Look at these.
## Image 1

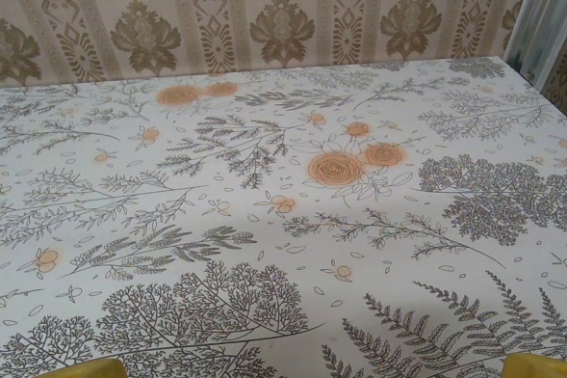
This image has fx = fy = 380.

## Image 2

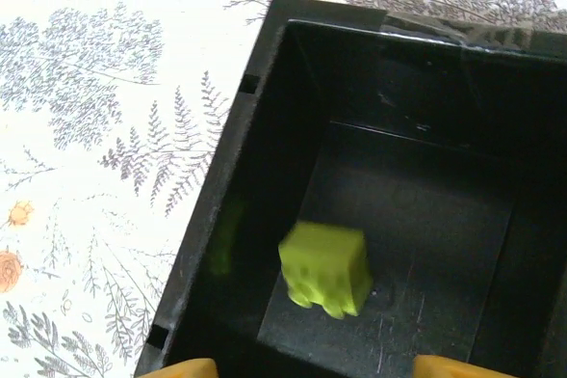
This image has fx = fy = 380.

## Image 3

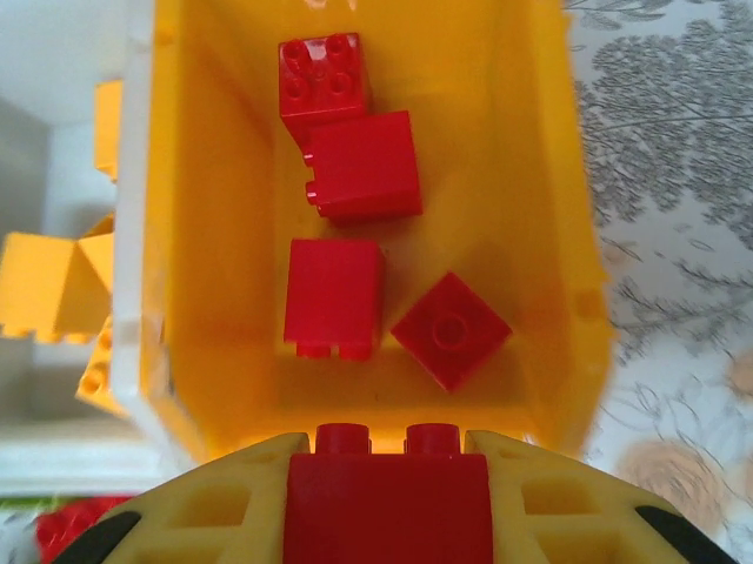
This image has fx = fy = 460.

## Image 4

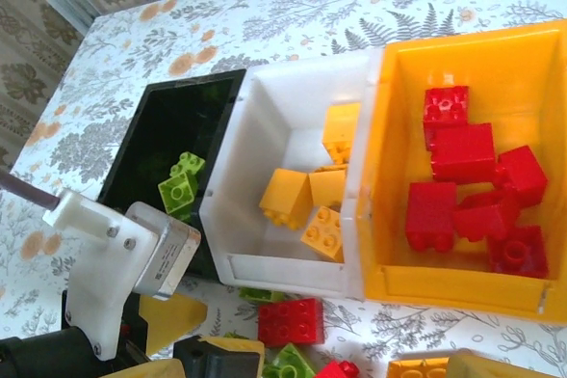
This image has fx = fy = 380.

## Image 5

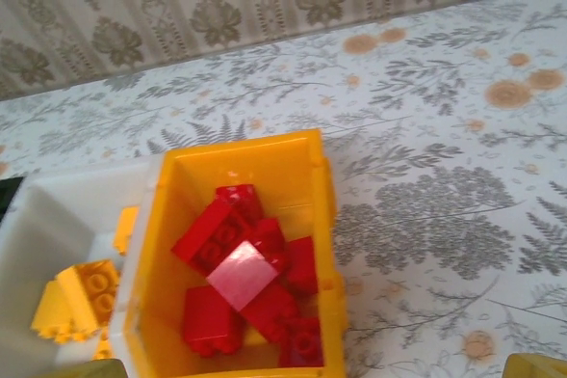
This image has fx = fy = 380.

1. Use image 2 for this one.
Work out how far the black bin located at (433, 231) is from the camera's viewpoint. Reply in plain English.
About 17.9 centimetres from the camera.
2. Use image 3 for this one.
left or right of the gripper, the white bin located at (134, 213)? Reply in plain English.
It's left for the white bin located at (134, 213).
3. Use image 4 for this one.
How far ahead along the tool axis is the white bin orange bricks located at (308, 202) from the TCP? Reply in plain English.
The white bin orange bricks located at (308, 202) is 23.2 centimetres ahead.
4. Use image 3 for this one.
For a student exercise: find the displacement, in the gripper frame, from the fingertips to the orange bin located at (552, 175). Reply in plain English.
That's 4.3 centimetres right, 4.7 centimetres up and 4.8 centimetres forward.
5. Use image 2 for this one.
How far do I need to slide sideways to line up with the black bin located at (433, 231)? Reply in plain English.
It's 5.8 centimetres right.
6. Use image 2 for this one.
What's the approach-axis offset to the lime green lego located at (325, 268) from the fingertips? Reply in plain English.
Roughly 6.1 centimetres ahead of the tips.
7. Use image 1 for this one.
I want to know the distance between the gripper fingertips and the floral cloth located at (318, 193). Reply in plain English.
17.8 centimetres away.
